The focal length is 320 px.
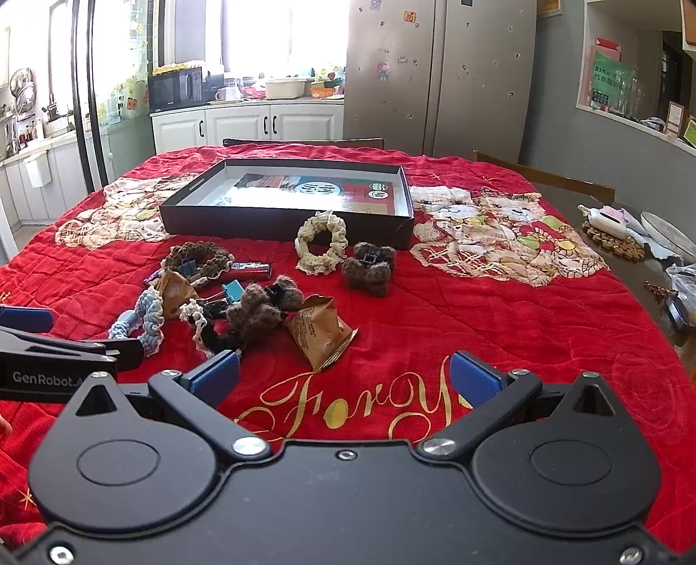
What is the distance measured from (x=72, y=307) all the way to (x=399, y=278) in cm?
35.9

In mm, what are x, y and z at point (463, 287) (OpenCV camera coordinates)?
(118, 14, 313)

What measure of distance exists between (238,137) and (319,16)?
1069 mm

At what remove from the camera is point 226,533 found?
0.033 metres

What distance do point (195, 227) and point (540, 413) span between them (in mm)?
406

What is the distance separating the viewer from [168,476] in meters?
0.042

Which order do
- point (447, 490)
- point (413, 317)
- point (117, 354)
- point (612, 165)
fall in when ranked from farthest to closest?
point (612, 165) → point (413, 317) → point (117, 354) → point (447, 490)

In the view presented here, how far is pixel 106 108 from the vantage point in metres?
1.480

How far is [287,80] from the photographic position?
1739mm

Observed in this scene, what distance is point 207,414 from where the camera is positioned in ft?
0.212

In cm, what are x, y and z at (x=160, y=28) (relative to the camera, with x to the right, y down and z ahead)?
(-141.1, -186.7, 161.4)

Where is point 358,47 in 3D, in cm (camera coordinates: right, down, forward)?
(5.5, -104.3, 122.8)

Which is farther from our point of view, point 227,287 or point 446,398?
point 227,287

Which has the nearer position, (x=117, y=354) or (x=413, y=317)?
(x=117, y=354)

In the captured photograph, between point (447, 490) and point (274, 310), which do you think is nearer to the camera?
point (447, 490)

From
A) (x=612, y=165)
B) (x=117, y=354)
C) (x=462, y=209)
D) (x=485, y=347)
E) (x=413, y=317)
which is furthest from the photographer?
(x=612, y=165)

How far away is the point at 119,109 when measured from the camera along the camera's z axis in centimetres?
162.3

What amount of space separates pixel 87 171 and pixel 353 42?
166.8cm

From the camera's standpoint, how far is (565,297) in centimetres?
30.6

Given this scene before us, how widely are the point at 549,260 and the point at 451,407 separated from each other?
0.277 metres

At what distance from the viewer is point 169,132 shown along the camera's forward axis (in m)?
1.844

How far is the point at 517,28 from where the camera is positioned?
105.4 centimetres

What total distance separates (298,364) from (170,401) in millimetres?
166
